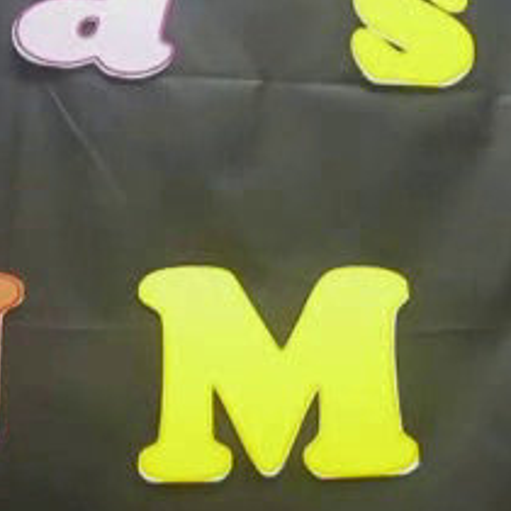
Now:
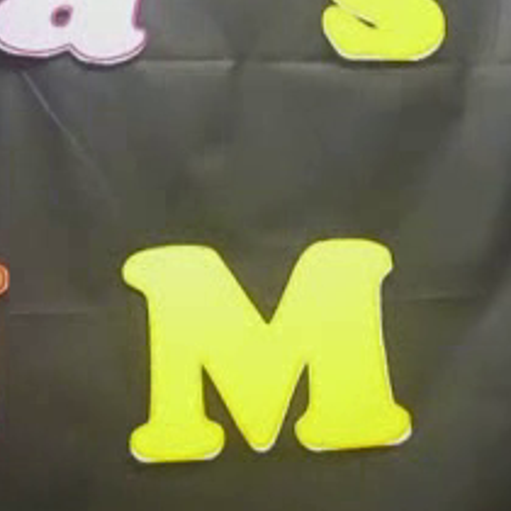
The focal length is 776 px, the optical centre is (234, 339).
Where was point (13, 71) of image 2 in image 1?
[37, 81]
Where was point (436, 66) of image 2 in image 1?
[463, 94]
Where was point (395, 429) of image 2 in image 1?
[402, 459]
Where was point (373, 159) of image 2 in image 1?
[395, 186]
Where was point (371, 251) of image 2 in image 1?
[388, 280]
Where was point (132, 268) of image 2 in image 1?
[148, 287]
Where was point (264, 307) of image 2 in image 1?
[278, 332]
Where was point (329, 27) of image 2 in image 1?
[358, 50]
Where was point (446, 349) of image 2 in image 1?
[457, 381]
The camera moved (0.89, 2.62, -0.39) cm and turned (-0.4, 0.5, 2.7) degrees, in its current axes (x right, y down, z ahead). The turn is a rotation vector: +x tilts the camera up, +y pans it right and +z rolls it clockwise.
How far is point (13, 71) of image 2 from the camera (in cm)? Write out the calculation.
Match in image 1: (37, 81)
Lens distortion: too large to triangulate
Estimated depth ≈ 98.9 cm
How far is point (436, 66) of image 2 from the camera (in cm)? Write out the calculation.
Match in image 1: (463, 94)
Lens distortion: too large to triangulate
Estimated depth ≈ 102.6 cm
